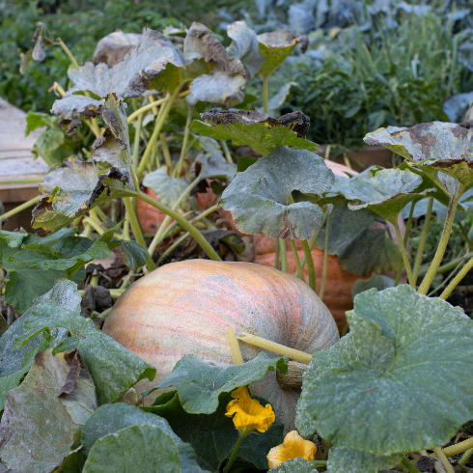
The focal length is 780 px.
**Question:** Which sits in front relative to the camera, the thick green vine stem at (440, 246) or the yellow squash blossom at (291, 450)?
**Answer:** the yellow squash blossom

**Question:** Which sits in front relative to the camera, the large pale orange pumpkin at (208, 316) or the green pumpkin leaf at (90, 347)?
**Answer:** the green pumpkin leaf

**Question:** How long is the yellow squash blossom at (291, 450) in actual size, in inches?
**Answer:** 3.3 inches

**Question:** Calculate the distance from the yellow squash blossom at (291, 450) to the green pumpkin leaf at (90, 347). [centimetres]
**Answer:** 39.3 centimetres

